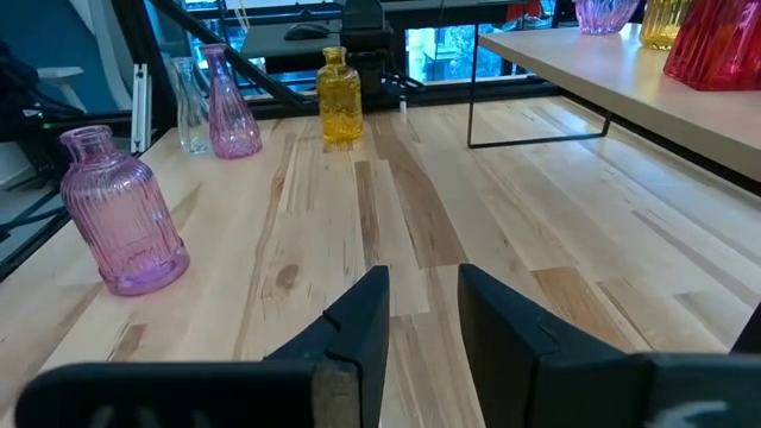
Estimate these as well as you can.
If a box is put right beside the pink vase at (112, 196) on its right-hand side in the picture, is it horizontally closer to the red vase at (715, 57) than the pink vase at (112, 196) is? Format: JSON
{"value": "yes"}
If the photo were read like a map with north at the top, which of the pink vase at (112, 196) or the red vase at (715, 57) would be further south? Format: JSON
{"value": "the pink vase"}
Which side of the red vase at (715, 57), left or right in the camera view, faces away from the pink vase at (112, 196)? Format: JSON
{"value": "right"}
